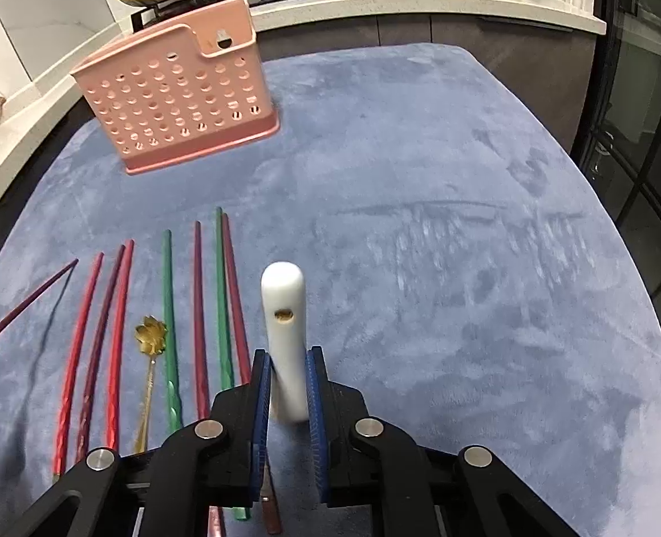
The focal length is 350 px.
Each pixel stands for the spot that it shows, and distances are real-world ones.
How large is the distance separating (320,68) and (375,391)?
430 millimetres

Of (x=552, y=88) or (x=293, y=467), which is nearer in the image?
(x=293, y=467)

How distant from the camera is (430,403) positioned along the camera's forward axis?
0.589ft

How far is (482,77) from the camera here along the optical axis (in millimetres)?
392

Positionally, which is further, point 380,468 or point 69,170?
point 69,170

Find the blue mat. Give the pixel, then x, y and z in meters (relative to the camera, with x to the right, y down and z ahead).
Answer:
(458, 261), at (0.088, -0.005, 0.231)

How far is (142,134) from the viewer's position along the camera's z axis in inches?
12.26

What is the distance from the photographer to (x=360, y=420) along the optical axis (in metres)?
0.080

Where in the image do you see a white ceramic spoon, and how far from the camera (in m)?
(284, 330), 0.108 m

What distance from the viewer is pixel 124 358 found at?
0.705ft

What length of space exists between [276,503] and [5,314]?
340 mm

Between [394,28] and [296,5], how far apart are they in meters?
0.211

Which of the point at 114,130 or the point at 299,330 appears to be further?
the point at 114,130

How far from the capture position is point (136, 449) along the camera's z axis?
17.7 cm

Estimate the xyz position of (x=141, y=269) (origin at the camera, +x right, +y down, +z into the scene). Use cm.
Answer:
(-15.5, 0.0, 26.2)

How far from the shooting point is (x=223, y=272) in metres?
0.247

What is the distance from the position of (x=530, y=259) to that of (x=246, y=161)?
26.5 cm

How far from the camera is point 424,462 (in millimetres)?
67

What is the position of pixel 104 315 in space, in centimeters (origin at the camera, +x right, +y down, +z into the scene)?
(-17.6, 3.7, 23.4)
